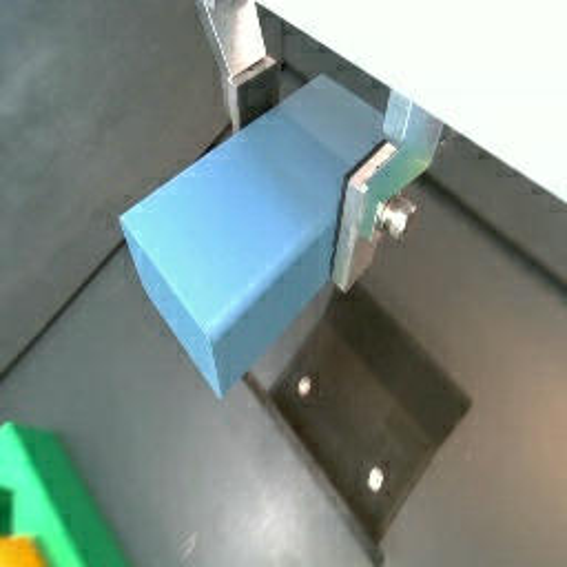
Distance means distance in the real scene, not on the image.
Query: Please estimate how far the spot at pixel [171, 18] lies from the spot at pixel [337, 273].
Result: 33.5 centimeters
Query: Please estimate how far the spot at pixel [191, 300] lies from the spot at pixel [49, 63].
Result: 33.9 centimeters
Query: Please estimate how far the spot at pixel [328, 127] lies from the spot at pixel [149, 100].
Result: 29.0 centimeters
